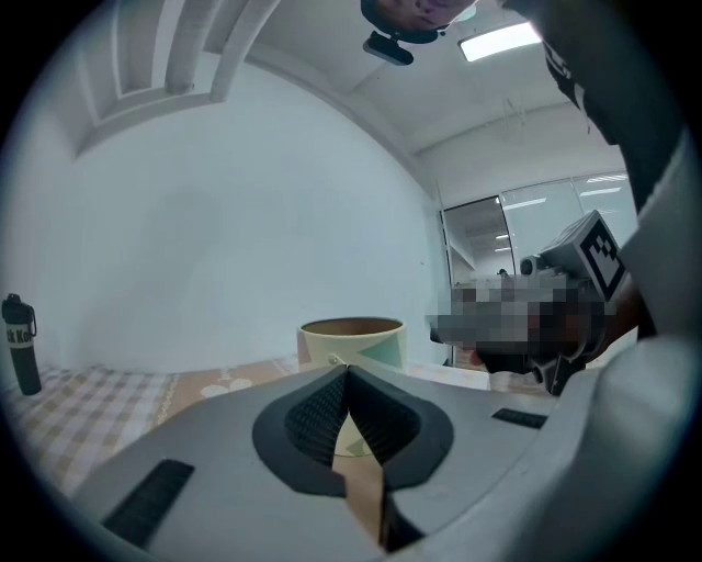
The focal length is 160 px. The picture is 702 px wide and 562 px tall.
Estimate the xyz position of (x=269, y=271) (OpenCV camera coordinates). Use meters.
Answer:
(-0.312, -0.032, 0.584)

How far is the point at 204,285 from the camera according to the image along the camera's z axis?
42.4 centimetres

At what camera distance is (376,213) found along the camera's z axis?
1.14 meters

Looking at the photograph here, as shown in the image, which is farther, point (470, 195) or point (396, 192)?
point (470, 195)

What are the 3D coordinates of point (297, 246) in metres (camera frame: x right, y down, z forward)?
(-0.232, -0.143, 0.676)

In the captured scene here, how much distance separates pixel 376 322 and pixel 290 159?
32.56 inches

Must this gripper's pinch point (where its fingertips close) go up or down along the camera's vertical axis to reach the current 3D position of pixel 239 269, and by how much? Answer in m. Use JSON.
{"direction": "up", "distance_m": 0.090}

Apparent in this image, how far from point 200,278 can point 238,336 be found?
229 millimetres

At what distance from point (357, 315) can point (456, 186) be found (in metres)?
2.66

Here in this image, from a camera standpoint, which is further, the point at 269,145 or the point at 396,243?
the point at 396,243

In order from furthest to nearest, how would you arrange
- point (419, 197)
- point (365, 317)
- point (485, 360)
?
point (419, 197)
point (365, 317)
point (485, 360)

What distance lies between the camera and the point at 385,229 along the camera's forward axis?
3.902 ft

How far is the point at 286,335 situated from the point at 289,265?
11.00 inches

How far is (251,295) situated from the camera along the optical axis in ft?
1.74

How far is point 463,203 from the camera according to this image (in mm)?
2170

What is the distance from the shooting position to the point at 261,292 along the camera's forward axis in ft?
1.82

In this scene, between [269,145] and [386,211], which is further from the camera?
[386,211]

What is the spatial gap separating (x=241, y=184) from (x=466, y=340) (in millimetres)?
781

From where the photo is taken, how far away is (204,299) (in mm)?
420

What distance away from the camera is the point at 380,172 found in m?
1.27

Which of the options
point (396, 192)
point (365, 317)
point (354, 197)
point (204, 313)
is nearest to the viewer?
point (365, 317)

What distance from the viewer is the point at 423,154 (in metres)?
2.30

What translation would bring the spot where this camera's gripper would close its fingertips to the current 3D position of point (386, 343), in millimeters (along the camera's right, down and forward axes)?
(34, 24, 83)

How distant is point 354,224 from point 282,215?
0.45m

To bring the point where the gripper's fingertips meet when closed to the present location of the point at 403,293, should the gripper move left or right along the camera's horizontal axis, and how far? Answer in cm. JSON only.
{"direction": "right", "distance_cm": 39.6}

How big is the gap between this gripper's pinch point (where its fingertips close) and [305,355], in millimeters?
125

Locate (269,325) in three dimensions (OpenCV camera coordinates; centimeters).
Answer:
(-30.5, 16.7, 55.9)
